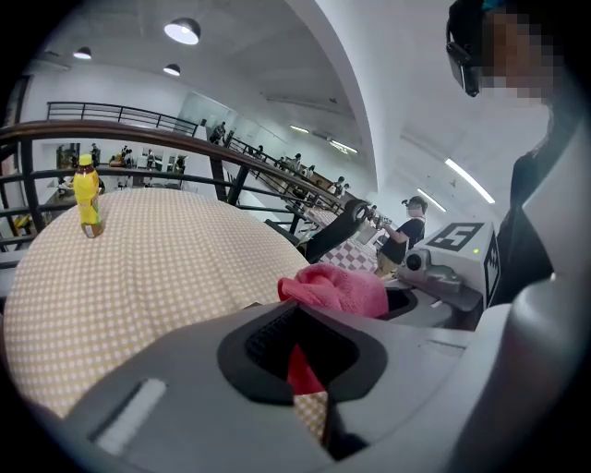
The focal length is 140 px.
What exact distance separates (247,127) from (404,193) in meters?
8.161

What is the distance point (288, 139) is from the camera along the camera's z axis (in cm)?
636.4

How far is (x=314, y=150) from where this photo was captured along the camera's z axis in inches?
246.54

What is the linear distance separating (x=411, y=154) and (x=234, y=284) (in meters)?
5.832

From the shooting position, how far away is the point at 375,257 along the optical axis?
5.169 feet

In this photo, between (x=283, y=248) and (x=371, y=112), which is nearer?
(x=283, y=248)

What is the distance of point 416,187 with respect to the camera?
16.407 ft

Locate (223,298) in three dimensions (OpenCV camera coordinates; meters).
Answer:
(-0.185, 0.165, 0.310)

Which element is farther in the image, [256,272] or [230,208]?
[230,208]

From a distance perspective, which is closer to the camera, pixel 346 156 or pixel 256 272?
pixel 256 272

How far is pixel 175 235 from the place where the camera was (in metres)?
0.366

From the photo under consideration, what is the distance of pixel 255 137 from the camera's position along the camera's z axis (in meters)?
6.094

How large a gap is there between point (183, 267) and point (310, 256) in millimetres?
893

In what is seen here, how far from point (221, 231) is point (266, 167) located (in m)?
0.798

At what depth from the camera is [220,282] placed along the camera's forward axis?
0.338 metres

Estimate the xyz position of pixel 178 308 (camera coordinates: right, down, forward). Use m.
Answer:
(-0.259, 0.164, 0.231)

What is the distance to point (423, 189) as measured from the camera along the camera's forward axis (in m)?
4.690

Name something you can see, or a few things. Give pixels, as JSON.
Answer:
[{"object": "dark railing", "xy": [138, 135]}]
